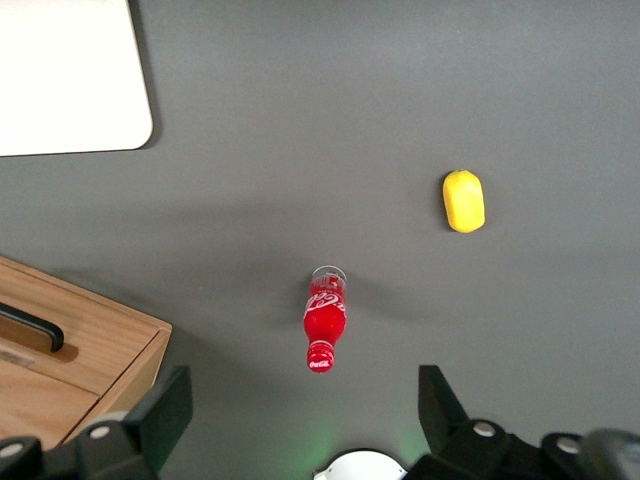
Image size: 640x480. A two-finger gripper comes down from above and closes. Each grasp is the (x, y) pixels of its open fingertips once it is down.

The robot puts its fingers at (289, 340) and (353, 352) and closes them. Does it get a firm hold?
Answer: Yes

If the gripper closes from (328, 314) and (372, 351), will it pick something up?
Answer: No

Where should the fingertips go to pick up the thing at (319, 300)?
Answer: [[299, 336], [344, 340]]

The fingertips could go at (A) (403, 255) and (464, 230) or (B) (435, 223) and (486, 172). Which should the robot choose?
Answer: B

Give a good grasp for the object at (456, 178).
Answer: [[435, 204], [484, 195]]

